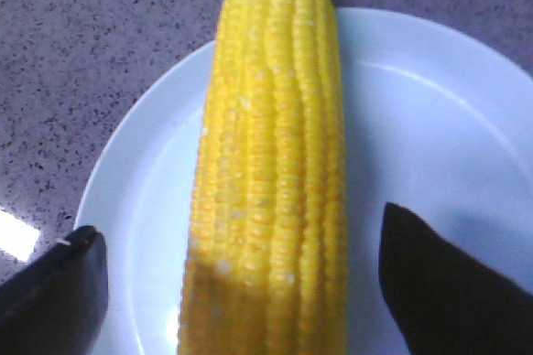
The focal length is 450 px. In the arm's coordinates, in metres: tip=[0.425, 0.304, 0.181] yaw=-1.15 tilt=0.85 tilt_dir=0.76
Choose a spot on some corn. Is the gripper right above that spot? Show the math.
Corn: at (267, 153)
Where the gripper would land: (259, 260)
Offset right in the picture: about 0.005 m
Offset up in the picture: about 0.028 m
Picture right, in the arm's axes = (cos(yaw), sin(yaw)) = (cos(-1.15), sin(-1.15)) = (0.408, -0.913)
Picture up, in the arm's axes = (-sin(yaw), cos(yaw)) = (0.913, 0.408)
Move = offset right * picture right + offset up * picture up = 0.005 * (0.408, -0.913) + 0.028 * (0.913, 0.408) = (0.028, 0.007) m
Goal = tip + move = (0.425, 0.304) + (0.028, 0.007) = (0.453, 0.311) m
Distance to move = sqrt(0.028^2 + 0.007^2) = 0.029 m
Lined up (within 0.02 m)? 0.029 >= 0.02, so no
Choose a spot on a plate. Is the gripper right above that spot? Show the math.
Plate: at (423, 106)
Where the gripper would land: (259, 260)
Offset right in the picture: about 0.050 m
Offset up in the picture: about 0.059 m
Picture right, in the arm's axes = (cos(yaw), sin(yaw)) = (cos(-1.15), sin(-1.15)) = (0.408, -0.913)
Picture up, in the arm's axes = (-sin(yaw), cos(yaw)) = (0.913, 0.408)
Move = offset right * picture right + offset up * picture up = 0.050 * (0.408, -0.913) + 0.059 * (0.913, 0.408) = (0.074, -0.022) m
Goal = tip + move = (0.425, 0.304) + (0.074, -0.022) = (0.499, 0.282) m
Distance to move = sqrt(0.074^2 + (-0.022)^2) = 0.077 m
Lined up (within 0.02 m)? 0.077 >= 0.02, so no
